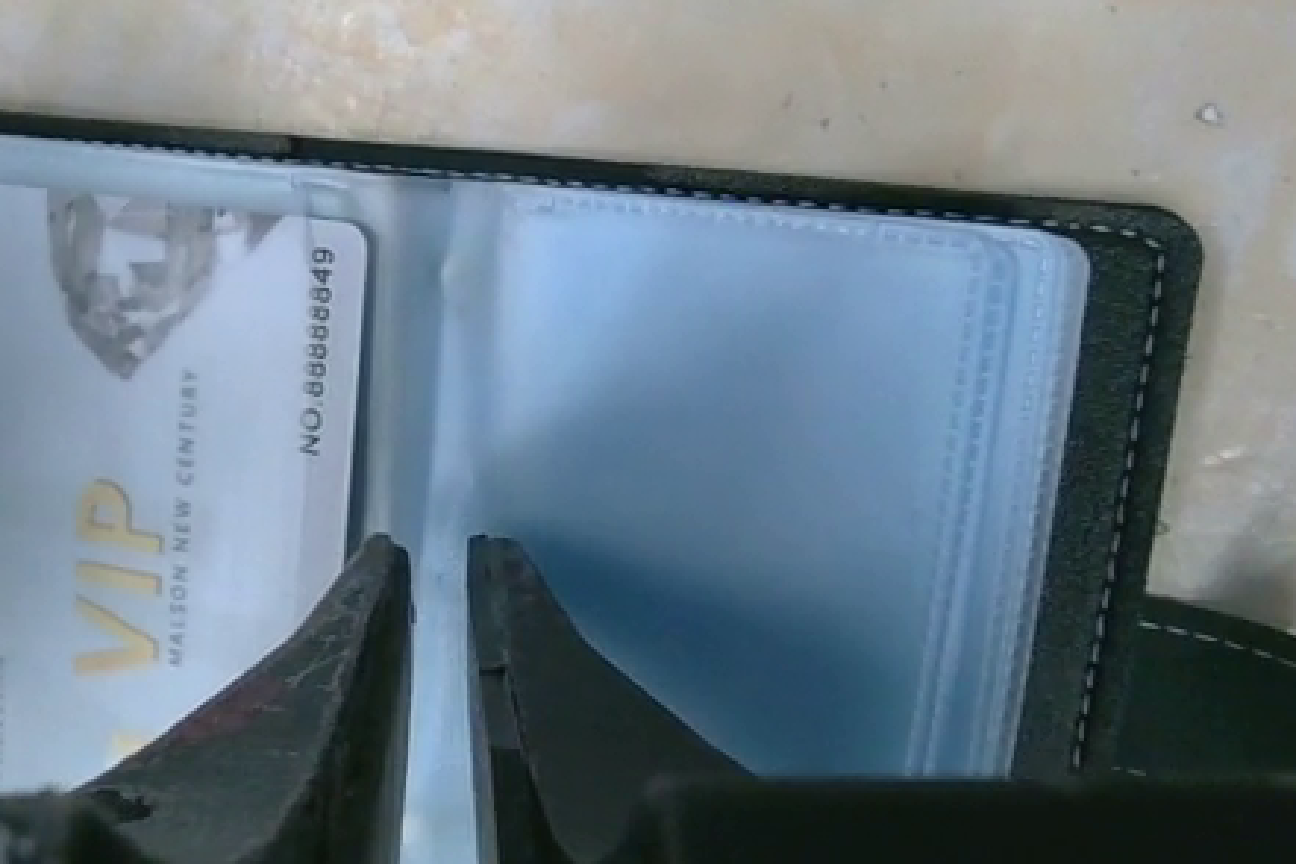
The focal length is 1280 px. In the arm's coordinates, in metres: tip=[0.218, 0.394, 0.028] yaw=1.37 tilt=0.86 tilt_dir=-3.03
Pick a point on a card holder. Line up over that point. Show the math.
Card holder: at (792, 392)
Going straight down, the gripper lands at: (448, 556)
Error right in the picture ≈ 0.040 m
Error up in the picture ≈ 0.021 m
Picture right, in the arm's axes = (cos(yaw), sin(yaw)) = (cos(1.37), sin(1.37)) = (0.199, 0.980)
Picture up, in the arm's axes = (-sin(yaw), cos(yaw)) = (-0.980, 0.199)
Move = error right · picture right + error up · picture up = 0.040 · (0.199, 0.980) + 0.021 · (-0.980, 0.199) = (-0.013, 0.043) m
Goal = tip + move = (0.218, 0.394) + (-0.013, 0.043) = (0.205, 0.437) m
Distance to move = √((-0.013)² + 0.043²) = 0.045 m
Already lined up (within 0.02 m)? 0.045 ≥ 0.02, so no
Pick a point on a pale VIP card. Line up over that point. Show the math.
Pale VIP card: at (151, 324)
Going straight down, the gripper lands at: (448, 556)
Error right in the picture ≈ -0.037 m
Error up in the picture ≈ 0.027 m
Picture right, in the arm's axes = (cos(yaw), sin(yaw)) = (cos(1.37), sin(1.37)) = (0.199, 0.980)
Picture up, in the arm's axes = (-sin(yaw), cos(yaw)) = (-0.980, 0.199)
Move = error right · picture right + error up · picture up = -0.037 · (0.199, 0.980) + 0.027 · (-0.980, 0.199) = (-0.034, -0.031) m
Goal = tip + move = (0.218, 0.394) + (-0.034, -0.031) = (0.184, 0.363) m
Distance to move = √((-0.034)² + (-0.031)²) = 0.046 m
Already lined up (within 0.02 m)? 0.046 ≥ 0.02, so no
